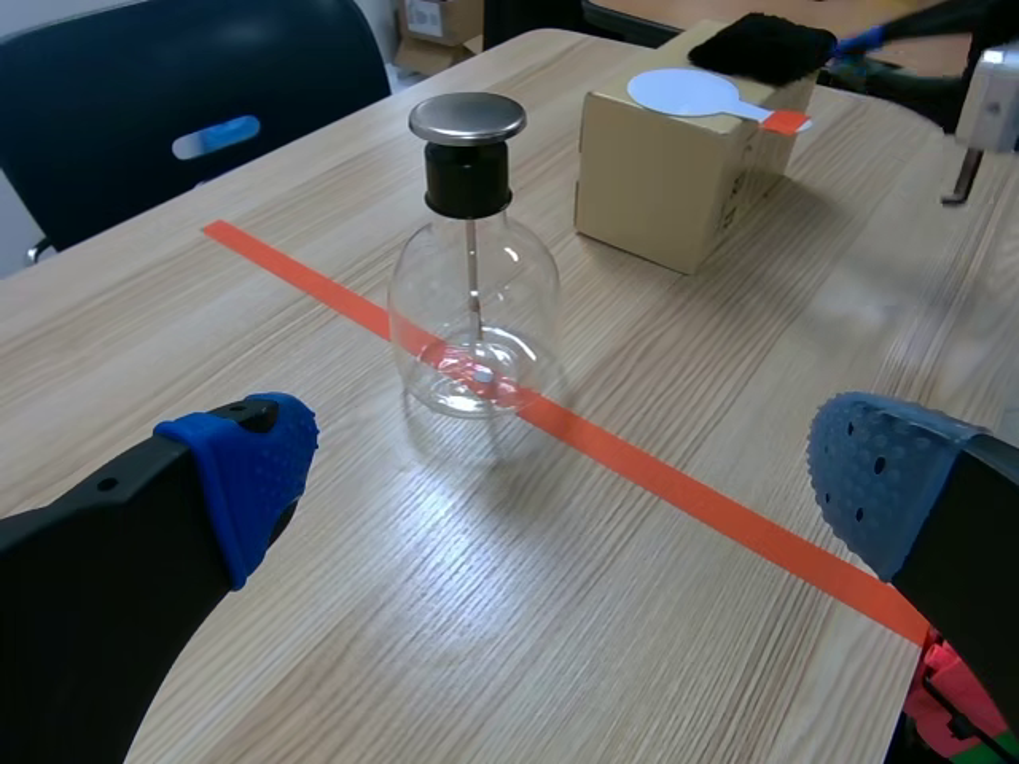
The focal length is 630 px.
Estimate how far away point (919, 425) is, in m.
0.084
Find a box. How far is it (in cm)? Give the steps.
Location: (666, 187)
Endpoints: (612, 79), (732, 229)
Size in pixels = √((732 − 612)² + (229 − 79)²) = 192 px
Actual size ≈ 13.3 cm
Distance = focal length × actual size ÷ size in pixels = 630 × 13.3 ÷ 192 = 43.6 cm
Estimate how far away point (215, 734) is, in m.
0.243
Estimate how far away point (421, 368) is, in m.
0.320
